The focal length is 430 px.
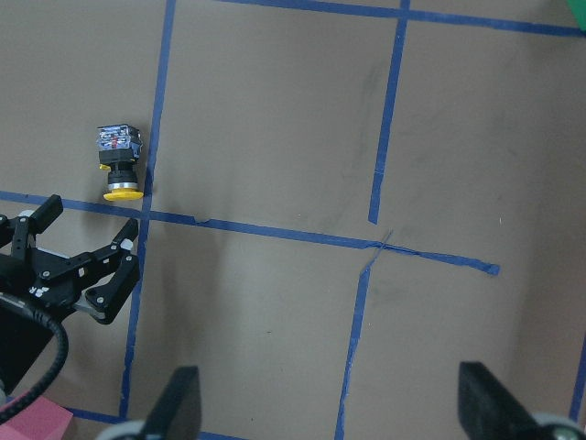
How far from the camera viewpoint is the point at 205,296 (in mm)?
463

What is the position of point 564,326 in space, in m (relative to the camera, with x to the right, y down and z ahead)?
(0.277, 0.108, 0.434)

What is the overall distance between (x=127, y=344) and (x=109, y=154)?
0.209 m

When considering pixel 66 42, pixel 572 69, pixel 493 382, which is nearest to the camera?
pixel 493 382

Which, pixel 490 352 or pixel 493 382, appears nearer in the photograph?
pixel 493 382

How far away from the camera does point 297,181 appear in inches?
17.59

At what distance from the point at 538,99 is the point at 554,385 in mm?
293

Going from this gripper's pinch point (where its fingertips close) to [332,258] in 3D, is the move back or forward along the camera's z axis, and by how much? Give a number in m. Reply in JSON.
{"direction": "forward", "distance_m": 0.288}

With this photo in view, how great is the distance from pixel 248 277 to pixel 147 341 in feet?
0.444

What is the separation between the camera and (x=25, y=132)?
469 millimetres

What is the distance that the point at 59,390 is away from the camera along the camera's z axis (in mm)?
483

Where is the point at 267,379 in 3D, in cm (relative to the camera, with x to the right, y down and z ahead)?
(-2.9, 17.2, 46.2)

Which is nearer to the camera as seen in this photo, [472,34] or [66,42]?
[472,34]

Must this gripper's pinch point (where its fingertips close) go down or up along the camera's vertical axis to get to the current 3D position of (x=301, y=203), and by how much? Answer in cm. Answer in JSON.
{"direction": "up", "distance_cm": 7.6}

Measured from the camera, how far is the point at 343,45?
0.434 metres

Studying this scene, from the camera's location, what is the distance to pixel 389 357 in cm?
45.1

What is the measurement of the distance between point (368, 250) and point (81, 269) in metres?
0.275

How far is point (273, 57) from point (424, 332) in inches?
12.88

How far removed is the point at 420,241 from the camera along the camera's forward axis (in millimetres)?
440

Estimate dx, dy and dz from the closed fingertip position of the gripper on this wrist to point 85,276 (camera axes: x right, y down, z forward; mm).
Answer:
(-190, -11, 201)

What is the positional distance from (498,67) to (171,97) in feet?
1.104

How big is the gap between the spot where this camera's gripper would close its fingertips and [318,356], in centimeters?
30.9

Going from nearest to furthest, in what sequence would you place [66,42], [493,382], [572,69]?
[493,382] < [572,69] < [66,42]

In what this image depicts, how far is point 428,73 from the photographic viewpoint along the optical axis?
42.9 cm

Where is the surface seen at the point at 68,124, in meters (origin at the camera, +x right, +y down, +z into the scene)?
(-0.247, -0.107, 0.464)

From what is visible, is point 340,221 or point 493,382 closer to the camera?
point 493,382

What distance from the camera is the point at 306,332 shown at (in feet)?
1.495
